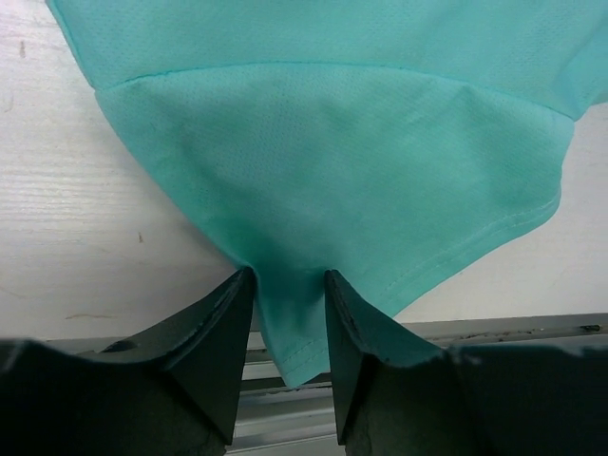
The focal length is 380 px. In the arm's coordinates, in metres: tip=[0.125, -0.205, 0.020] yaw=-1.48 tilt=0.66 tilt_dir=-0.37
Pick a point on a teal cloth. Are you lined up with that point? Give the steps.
Teal cloth: at (378, 142)
Where the gripper would land if lowered vertically: (285, 270)
Gap right in the picture ≈ 0.037 m
Gap up in the picture ≈ 0.051 m
Picture right, in the arm's axes = (cos(yaw), sin(yaw)) = (cos(-1.48), sin(-1.48)) = (0.091, -0.996)
Picture up, in the arm's axes = (-sin(yaw), cos(yaw)) = (0.996, 0.091)
Move = gap right × picture right + gap up × picture up = 0.037 × (0.091, -0.996) + 0.051 × (0.996, 0.091) = (0.054, -0.032) m
New position = tip + move = (0.125, -0.205) + (0.054, -0.032) = (0.179, -0.237) m
Distance to move = √(0.054² + (-0.032)²) = 0.063 m
Lined up (within 0.02 m)? 0.063 ≥ 0.02, so no
